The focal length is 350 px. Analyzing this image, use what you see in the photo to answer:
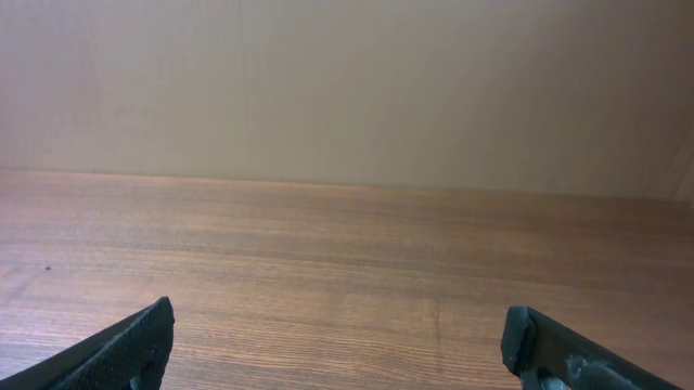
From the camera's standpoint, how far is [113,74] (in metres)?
0.591

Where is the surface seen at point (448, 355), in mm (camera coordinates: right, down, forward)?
(92, 142, 308)

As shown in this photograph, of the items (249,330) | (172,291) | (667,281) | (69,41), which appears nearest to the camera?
(249,330)

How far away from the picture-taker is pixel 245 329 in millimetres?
331

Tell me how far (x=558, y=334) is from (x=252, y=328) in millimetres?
305

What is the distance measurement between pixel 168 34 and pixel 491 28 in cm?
49.5

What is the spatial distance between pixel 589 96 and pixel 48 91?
90.3 centimetres

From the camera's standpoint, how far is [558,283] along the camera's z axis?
1.302 feet

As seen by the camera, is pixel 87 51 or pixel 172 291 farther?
pixel 87 51

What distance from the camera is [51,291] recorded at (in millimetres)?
373

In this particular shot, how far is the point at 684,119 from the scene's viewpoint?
1.749 feet

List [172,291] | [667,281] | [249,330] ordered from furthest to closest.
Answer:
1. [667,281]
2. [172,291]
3. [249,330]

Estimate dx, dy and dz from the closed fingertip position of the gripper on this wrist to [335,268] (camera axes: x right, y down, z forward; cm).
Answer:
(-0.9, 5.3, 32.4)

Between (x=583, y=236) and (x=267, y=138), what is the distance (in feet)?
1.675

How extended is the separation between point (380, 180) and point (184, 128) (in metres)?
0.359

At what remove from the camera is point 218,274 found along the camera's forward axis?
1.321 ft

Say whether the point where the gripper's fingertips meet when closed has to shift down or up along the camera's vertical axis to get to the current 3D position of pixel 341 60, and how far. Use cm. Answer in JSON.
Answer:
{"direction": "up", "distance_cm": 24.4}

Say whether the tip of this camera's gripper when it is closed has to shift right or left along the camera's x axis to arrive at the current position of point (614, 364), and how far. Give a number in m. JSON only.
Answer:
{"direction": "right", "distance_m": 0.050}

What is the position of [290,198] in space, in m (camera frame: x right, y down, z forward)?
(-0.088, 0.008, 0.581)

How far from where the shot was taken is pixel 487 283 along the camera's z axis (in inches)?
15.57

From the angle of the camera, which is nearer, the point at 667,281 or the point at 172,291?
the point at 172,291

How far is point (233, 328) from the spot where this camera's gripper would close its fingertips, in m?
0.275

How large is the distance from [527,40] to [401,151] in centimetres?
24.5

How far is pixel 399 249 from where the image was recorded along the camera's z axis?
0.453m

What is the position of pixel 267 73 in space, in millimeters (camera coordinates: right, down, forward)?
(-123, -195, 567)

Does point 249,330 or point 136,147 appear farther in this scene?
point 136,147

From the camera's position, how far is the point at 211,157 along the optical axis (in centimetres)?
64.1
